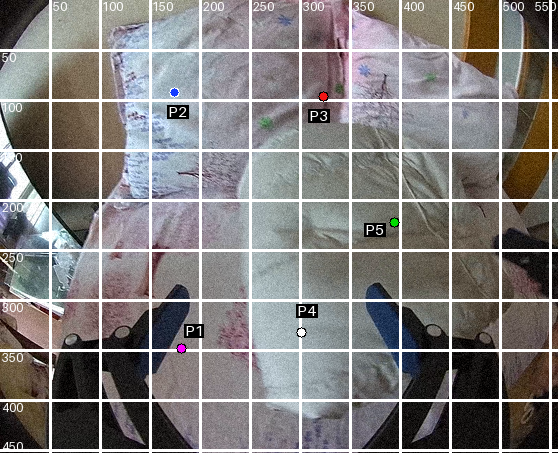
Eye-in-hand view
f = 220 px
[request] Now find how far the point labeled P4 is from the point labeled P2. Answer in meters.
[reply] 0.384 metres
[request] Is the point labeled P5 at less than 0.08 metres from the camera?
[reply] no
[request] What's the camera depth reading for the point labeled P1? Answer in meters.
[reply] 0.222 metres
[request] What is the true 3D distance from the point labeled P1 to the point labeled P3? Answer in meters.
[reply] 0.463 metres
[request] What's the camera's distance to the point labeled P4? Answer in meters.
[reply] 0.135 metres
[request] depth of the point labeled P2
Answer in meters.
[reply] 0.279 metres
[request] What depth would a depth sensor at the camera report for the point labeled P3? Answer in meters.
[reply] 0.338 metres
